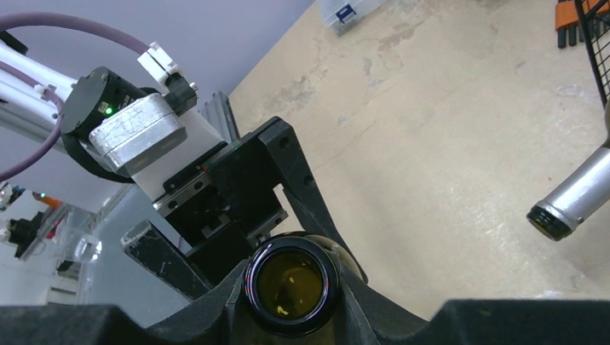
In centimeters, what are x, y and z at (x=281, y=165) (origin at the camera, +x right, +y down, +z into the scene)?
(-1.6, -0.4, 24.3)

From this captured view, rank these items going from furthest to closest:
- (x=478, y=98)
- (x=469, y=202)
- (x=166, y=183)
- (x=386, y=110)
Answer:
(x=386, y=110) → (x=478, y=98) → (x=469, y=202) → (x=166, y=183)

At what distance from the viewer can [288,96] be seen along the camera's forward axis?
0.668 metres

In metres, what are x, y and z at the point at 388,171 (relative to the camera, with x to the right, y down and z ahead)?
(0.100, -0.001, 0.448)

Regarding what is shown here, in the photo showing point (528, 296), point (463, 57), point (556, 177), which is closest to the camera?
point (528, 296)

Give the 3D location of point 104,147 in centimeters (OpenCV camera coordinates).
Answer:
(-10.1, -1.2, 18.4)

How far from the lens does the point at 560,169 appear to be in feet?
1.066

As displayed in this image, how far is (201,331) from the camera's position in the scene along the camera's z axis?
0.223 ft

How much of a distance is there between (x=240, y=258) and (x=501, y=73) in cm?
33.8

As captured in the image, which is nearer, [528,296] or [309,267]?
[309,267]

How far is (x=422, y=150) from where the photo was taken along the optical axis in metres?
0.429

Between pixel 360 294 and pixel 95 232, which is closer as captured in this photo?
pixel 360 294

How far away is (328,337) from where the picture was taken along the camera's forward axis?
12.8cm

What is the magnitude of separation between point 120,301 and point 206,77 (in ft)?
1.658

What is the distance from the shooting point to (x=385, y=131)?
1.571 ft

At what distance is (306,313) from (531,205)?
0.979 ft

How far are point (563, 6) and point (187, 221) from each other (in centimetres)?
41.9

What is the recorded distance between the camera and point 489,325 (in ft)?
0.109

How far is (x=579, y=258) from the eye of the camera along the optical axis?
0.288 metres

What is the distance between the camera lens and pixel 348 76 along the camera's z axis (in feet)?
1.902

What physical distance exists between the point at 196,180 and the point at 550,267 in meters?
0.284

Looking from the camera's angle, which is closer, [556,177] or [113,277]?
[556,177]

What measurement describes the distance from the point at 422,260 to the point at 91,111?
1.044 ft
